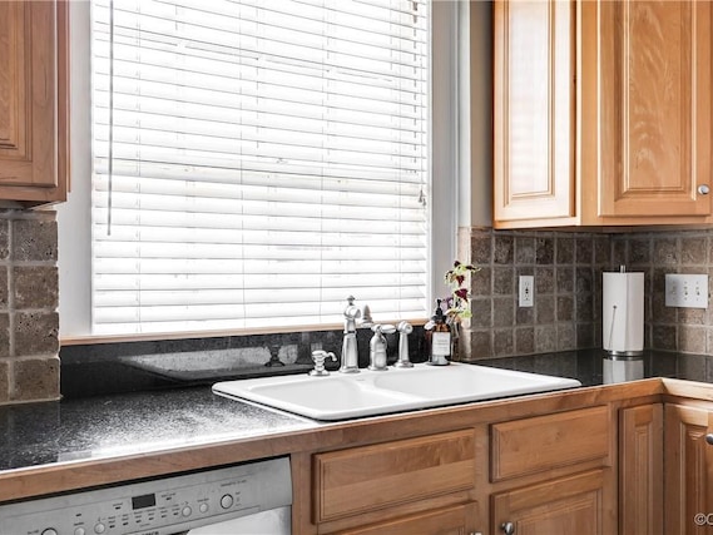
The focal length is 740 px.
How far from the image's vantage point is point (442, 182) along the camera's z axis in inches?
96.7

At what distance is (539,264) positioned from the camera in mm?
2604

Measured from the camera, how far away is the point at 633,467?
1977mm

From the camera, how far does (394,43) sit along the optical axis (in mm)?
2375

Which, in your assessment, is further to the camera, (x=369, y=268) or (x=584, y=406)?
(x=369, y=268)

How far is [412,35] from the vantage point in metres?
2.41

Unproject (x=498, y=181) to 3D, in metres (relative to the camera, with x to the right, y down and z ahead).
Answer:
(0.46, -0.28, 2.42)

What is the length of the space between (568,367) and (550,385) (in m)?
0.45

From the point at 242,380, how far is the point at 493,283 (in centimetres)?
94

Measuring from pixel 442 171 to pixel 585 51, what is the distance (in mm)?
574

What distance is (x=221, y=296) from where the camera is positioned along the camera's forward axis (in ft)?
6.63

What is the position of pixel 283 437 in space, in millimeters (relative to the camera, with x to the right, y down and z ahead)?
(-135, 316, 1382)

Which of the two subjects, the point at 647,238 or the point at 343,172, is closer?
the point at 343,172

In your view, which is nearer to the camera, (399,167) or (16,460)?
(16,460)

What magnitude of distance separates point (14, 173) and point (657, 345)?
2236 mm

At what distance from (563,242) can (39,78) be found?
1.87 m

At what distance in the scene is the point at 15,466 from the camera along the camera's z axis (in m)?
1.17

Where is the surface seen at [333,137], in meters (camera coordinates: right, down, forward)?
(-0.07, -0.39, 2.23)

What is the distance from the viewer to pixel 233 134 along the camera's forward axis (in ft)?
6.70

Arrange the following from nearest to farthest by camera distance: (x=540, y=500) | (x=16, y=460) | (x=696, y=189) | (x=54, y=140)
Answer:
(x=16, y=460) → (x=54, y=140) → (x=540, y=500) → (x=696, y=189)

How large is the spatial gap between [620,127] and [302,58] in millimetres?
956

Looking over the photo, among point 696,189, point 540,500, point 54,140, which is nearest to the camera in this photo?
point 54,140

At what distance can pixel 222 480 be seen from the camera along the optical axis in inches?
52.0
